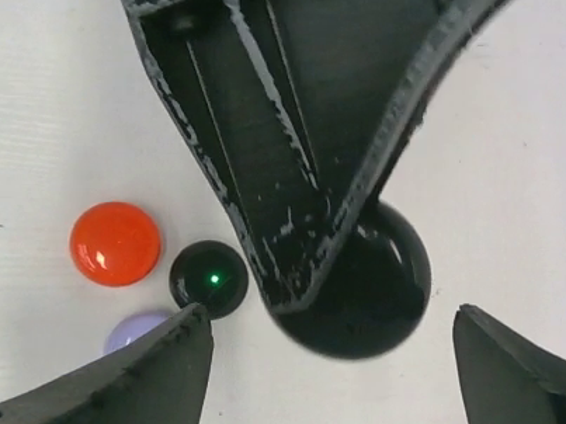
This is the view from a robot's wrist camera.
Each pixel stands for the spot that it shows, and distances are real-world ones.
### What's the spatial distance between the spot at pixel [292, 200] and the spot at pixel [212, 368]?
They're about 24 centimeters apart.

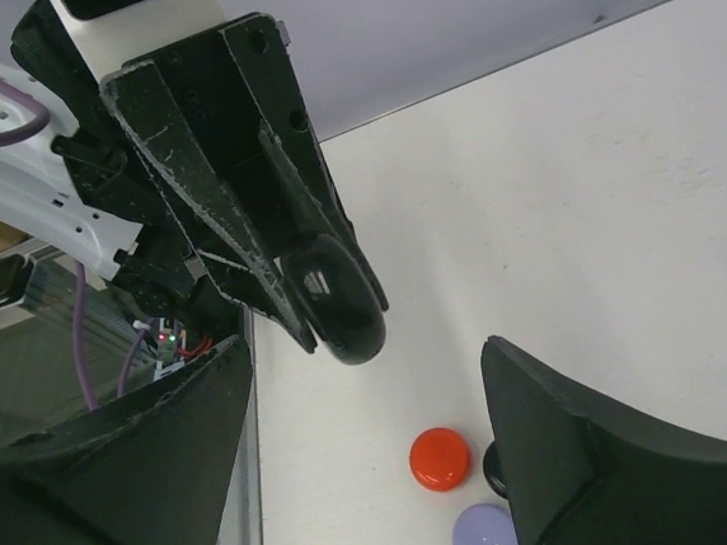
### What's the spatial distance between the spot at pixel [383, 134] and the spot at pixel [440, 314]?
They're about 29 centimeters apart.

